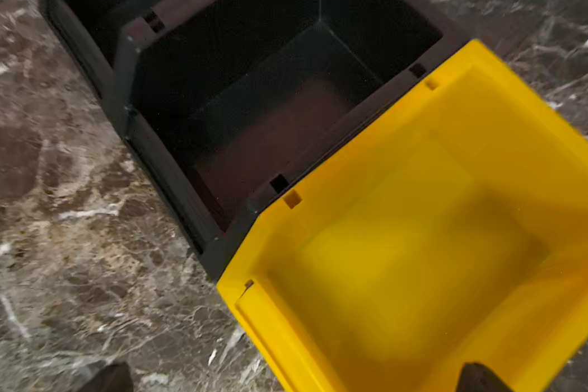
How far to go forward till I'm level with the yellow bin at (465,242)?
~0.125 m.
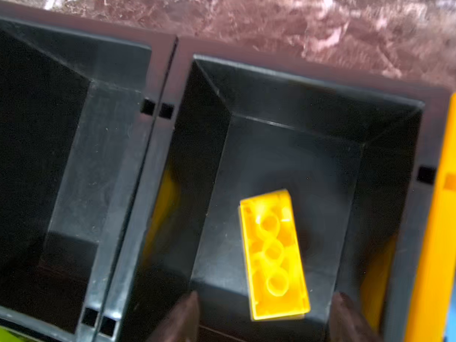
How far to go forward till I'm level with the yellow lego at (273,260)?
~0.035 m.
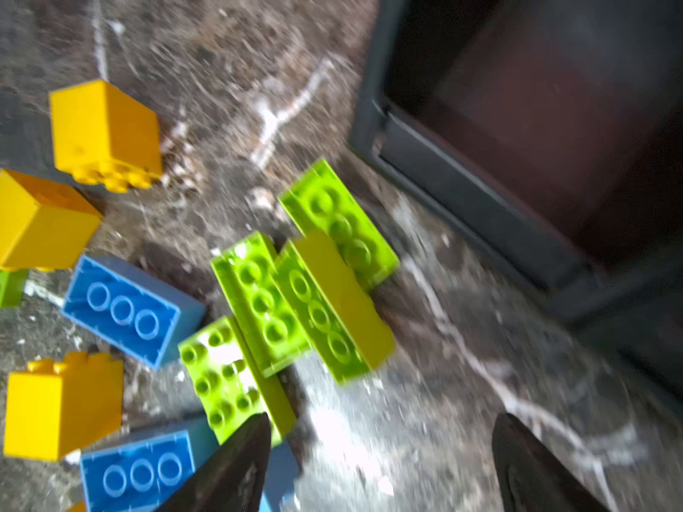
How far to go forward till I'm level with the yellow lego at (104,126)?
~0.096 m.
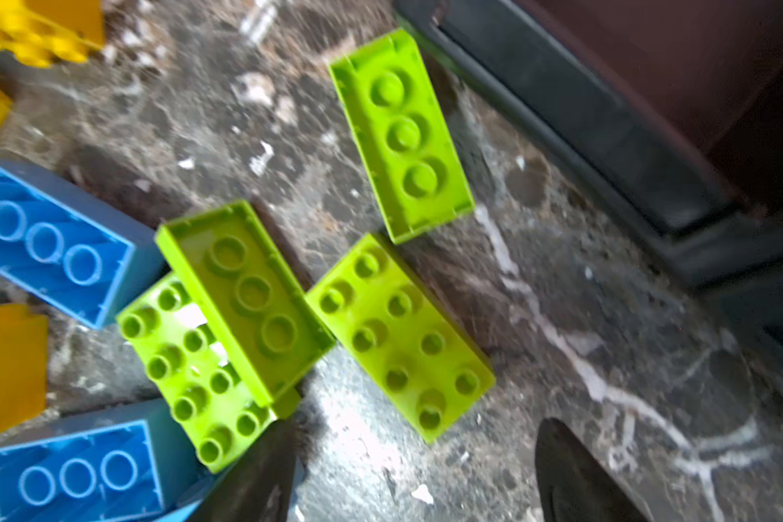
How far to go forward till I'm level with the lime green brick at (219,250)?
~0.053 m.
